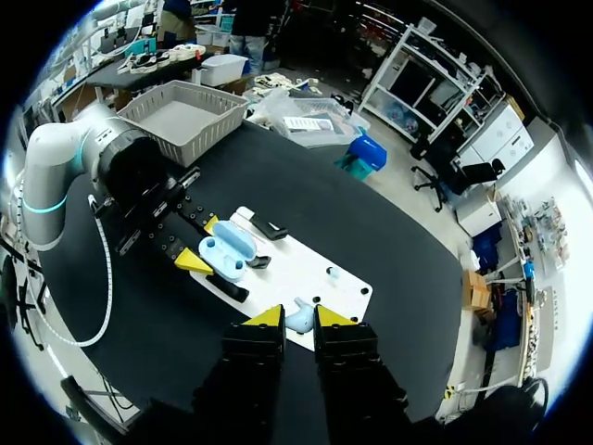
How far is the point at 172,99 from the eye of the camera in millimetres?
443

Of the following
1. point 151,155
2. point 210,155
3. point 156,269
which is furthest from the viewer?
point 210,155

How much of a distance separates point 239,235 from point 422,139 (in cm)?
303.6

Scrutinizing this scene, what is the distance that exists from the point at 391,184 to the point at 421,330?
6.002 feet

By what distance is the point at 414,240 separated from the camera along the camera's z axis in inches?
18.58

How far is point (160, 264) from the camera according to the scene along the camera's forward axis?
0.265 meters

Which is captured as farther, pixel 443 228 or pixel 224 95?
pixel 443 228

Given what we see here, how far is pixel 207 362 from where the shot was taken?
0.738 feet

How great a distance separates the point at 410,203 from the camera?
6.041 ft

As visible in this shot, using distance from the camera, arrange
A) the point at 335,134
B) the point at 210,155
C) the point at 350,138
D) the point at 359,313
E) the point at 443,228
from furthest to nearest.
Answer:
1. the point at 443,228
2. the point at 350,138
3. the point at 335,134
4. the point at 210,155
5. the point at 359,313

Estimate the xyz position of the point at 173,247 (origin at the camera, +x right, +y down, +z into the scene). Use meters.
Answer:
(-0.119, 0.014, 0.156)

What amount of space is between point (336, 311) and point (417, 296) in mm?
233

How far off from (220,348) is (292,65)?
14.100 feet

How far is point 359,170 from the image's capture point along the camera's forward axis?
131.5 cm

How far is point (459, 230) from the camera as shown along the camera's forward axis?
201.8cm

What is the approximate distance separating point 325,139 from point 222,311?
667mm

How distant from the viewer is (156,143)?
0.134 meters

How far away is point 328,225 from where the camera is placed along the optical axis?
402 mm

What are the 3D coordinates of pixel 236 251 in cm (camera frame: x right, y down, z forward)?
(-5.8, 1.7, 17.2)

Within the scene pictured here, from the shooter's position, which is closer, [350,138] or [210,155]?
[210,155]

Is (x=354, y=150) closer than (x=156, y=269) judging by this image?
No

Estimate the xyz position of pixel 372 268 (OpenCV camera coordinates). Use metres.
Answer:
(0.153, 0.075, 0.389)

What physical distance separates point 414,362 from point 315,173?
20.21 inches
